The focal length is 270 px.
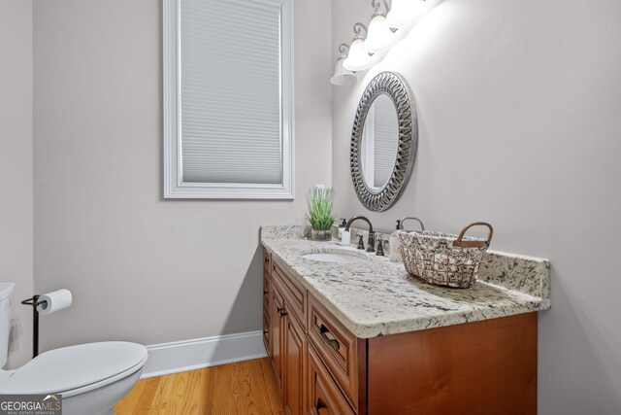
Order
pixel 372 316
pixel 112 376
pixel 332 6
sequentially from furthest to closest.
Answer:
pixel 332 6, pixel 112 376, pixel 372 316

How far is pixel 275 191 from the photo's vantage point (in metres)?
2.06

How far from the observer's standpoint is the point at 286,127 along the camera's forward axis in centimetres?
208

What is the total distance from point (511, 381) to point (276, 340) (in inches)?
44.2

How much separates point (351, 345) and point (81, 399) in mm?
1167

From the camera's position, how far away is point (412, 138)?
50.6 inches

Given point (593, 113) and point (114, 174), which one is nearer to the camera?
point (593, 113)

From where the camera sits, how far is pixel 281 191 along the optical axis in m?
2.08

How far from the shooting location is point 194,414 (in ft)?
4.80

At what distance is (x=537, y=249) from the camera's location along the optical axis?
801 mm

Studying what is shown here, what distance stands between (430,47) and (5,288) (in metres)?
2.20

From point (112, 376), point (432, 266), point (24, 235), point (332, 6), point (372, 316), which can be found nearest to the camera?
point (372, 316)

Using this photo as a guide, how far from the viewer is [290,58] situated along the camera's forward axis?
208 cm

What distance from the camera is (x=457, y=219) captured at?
1072mm

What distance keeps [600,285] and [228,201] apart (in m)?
1.86

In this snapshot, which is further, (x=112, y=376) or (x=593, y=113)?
(x=112, y=376)

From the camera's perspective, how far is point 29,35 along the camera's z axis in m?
1.61

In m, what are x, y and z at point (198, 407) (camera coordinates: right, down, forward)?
(-0.62, 1.10, 1.51)

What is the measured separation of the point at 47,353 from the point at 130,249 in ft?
2.12

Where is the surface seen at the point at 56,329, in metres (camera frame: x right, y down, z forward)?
(-1.55, 0.75, 1.68)

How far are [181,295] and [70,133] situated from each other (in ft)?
4.03

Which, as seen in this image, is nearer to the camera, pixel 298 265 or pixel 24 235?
pixel 298 265

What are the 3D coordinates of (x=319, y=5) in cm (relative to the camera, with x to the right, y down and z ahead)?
(7, -161, 219)
